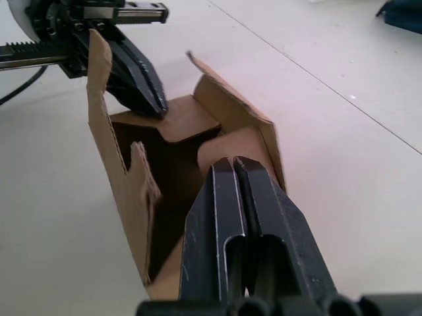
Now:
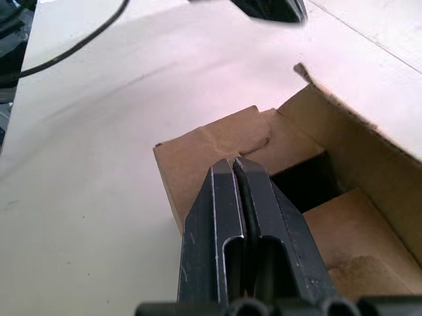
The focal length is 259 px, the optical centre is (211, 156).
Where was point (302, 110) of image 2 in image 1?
[204, 97]
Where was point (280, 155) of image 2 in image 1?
[188, 132]
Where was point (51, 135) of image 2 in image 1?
out of view
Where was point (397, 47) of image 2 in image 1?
[305, 60]
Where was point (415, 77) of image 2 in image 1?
[316, 83]
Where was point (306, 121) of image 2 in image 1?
[208, 106]
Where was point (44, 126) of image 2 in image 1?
out of view
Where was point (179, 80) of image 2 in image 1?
hidden
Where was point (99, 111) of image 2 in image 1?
[40, 113]
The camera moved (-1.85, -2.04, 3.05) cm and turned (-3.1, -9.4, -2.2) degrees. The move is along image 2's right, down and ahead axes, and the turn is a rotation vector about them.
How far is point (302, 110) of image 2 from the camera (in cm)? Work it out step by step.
In image 1: (204, 97)
Lens distortion: small
With the camera's turn undone = (204, 97) rotated by (3.1, 9.4, 2.2) degrees = (250, 82)
Disparity in x = 250 − 302 = -52 px
Pixels from centre = 250 − 211 = 39 px
Depth = (focal length × move right − pixels from centre × move ahead) ÷ disparity = (259 × (-1.85) − 39 × 3.05) ÷ (-52) = (-479.15 − 118.95) ÷ (-52) = -598.1 ÷ (-52) = 11.5 cm
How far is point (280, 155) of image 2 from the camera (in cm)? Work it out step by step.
In image 1: (188, 132)
Lens distortion: small
With the camera's turn undone = (188, 132) rotated by (3.1, 9.4, 2.2) degrees = (232, 118)
Disparity in x = 232 − 280 = -48 px
Pixels from centre = 232 − 211 = 21 px
Depth = (focal length × move right − pixels from centre × move ahead) ÷ disparity = (259 × (-1.85) − 21 × 3.05) ÷ (-48) = (-479.15 − 64.05) ÷ (-48) = -543.2 ÷ (-48) = 11.3 cm
